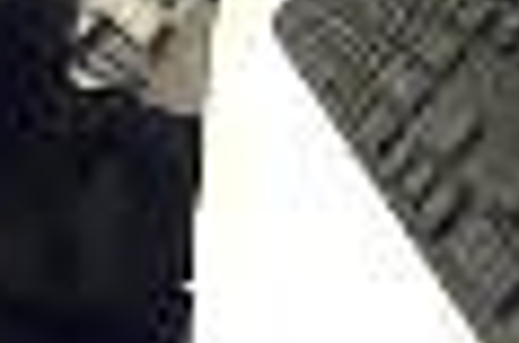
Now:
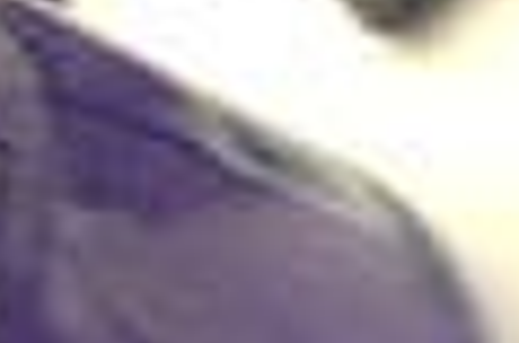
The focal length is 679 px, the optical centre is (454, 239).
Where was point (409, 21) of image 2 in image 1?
out of view
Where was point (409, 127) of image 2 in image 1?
out of view
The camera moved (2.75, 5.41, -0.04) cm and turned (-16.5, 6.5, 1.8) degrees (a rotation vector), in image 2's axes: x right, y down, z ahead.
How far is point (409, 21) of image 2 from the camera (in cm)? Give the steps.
Match in image 1: out of view, so can't triangulate
Depth by eye ≈ 14.7 cm
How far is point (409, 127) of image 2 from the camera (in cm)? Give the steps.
Match in image 1: out of view, so can't triangulate
Depth by eye ≈ 14.5 cm
